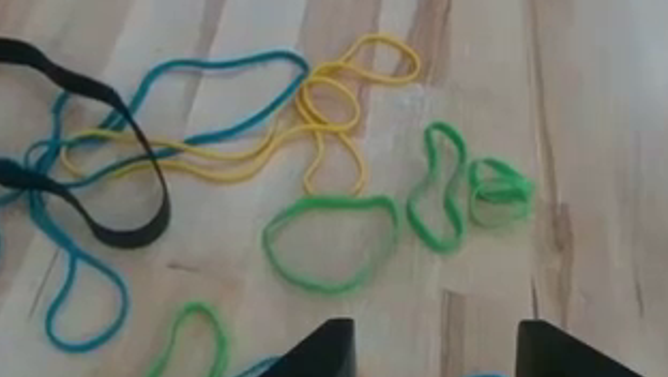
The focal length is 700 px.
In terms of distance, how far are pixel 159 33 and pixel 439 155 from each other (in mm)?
161

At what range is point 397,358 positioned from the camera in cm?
29.0

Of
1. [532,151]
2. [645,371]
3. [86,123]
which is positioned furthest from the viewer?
[532,151]

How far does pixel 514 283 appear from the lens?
32.1 centimetres

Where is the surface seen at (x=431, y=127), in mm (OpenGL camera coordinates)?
(53, 32, -372)

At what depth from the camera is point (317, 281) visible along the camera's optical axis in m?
0.306

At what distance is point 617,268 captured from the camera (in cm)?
33.6

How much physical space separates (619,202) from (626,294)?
2.25 inches

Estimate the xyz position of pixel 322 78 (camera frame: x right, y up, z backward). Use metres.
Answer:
(-0.005, 0.058, -0.380)

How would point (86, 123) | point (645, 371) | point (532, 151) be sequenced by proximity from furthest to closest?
point (532, 151), point (86, 123), point (645, 371)

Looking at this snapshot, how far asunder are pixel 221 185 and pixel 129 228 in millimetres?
46

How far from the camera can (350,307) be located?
301 mm

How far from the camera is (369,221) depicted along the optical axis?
329 mm

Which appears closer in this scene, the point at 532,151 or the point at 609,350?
the point at 609,350

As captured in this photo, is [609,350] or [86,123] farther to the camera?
[86,123]

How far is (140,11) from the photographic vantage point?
1.274 feet

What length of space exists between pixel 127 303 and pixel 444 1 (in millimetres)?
269

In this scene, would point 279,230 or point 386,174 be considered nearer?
point 279,230

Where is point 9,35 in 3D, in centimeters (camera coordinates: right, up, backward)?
(-16.0, 7.5, -36.4)

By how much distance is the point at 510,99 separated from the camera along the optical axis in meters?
0.395

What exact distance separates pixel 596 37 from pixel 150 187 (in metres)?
0.294

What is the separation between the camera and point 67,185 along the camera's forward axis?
315 millimetres

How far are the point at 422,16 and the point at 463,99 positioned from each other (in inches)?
2.68
